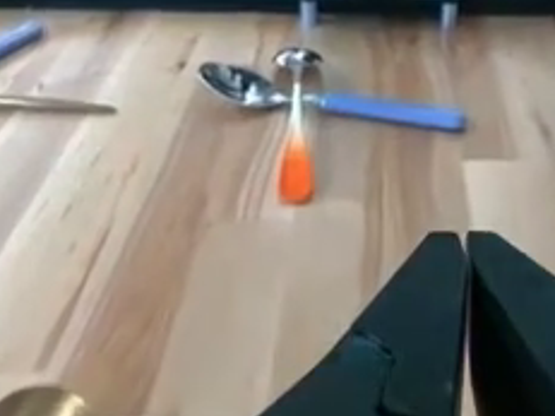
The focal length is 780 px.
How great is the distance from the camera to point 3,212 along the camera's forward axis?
0.416 m

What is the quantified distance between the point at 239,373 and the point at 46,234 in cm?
13.5

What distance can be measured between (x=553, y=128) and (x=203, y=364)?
0.829 ft

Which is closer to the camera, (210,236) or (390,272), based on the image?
(390,272)

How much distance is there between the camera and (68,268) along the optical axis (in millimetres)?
378

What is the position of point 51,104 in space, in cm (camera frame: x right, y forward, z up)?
(-13.6, 49.9, 6.4)

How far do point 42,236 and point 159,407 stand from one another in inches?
5.00

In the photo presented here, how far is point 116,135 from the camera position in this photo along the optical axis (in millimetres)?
470

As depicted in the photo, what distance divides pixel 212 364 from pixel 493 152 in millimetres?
205

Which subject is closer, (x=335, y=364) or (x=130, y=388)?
(x=335, y=364)

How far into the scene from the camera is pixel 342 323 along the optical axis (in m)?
0.336

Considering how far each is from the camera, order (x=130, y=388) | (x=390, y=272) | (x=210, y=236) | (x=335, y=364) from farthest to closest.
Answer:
(x=210, y=236), (x=390, y=272), (x=130, y=388), (x=335, y=364)

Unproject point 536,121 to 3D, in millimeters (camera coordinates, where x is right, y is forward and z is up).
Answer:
(158, 455, 52)

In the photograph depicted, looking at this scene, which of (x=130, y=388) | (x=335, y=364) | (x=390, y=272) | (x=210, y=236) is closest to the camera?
(x=335, y=364)

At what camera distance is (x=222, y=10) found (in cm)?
60.8

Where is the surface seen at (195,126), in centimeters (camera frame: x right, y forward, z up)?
(-4.7, 47.3, 4.9)

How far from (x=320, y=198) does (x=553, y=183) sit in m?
0.126

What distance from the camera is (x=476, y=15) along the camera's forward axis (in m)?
0.584

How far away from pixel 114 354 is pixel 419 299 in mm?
268

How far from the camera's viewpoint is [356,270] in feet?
1.188

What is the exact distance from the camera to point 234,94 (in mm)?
481

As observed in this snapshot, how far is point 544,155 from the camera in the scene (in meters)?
0.426

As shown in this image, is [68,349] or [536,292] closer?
[536,292]
